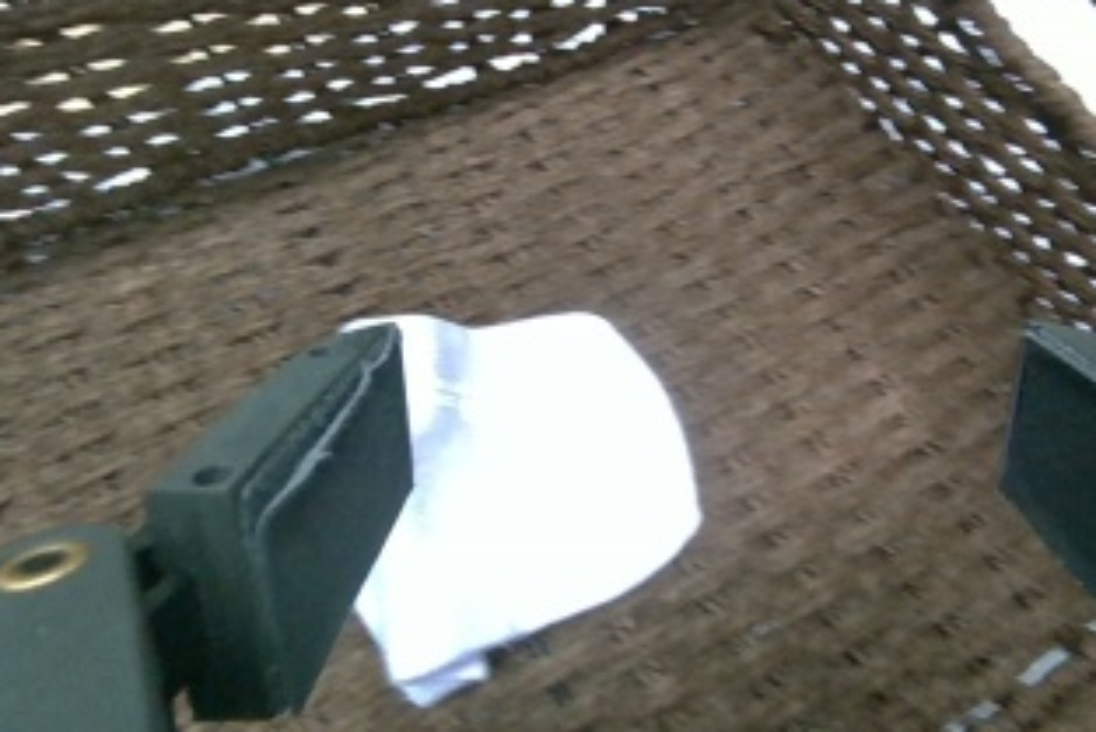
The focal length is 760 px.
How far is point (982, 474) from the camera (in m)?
0.222
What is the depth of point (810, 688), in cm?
19.3
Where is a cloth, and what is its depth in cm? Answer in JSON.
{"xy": [540, 474], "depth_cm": 19.9}
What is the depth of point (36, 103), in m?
0.191
